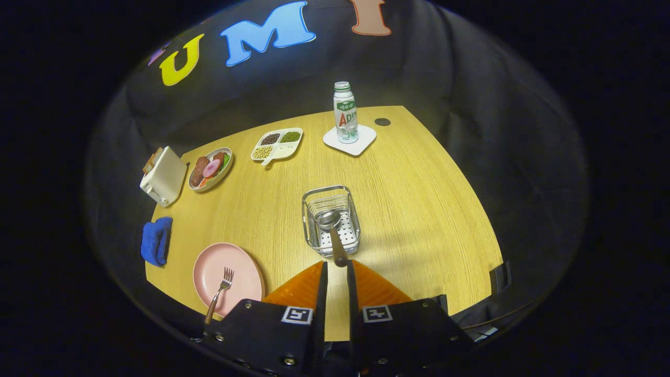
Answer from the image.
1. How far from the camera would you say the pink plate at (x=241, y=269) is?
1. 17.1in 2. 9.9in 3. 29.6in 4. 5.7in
2
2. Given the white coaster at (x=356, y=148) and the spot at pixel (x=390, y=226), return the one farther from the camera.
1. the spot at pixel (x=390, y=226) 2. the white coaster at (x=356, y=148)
2
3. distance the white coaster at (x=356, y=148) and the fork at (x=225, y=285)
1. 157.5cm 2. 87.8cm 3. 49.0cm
3
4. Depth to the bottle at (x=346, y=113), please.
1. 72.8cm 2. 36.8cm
2
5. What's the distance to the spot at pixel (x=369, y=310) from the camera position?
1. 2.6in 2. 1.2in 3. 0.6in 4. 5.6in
1
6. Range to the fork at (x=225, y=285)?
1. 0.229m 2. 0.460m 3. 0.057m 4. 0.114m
1
